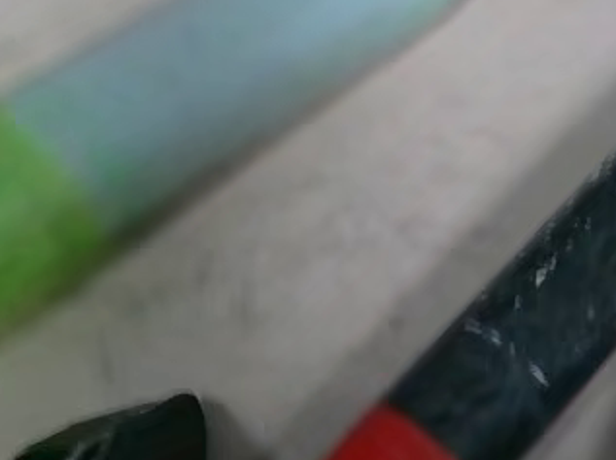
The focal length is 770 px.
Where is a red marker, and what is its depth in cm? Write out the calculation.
Pixel: (545, 330)
Opposite edges: (478, 297), (580, 392)
Size in the image = sqrt((580 - 478)^2 + (392 - 297)^2) = 139 px
Actual size: about 1.7 cm
Distance from the camera = focal length * actual size / size in the image = 770 * 1.7 / 139 = 9.4 cm
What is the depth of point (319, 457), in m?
0.098
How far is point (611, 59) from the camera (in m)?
0.129
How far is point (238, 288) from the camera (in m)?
0.109
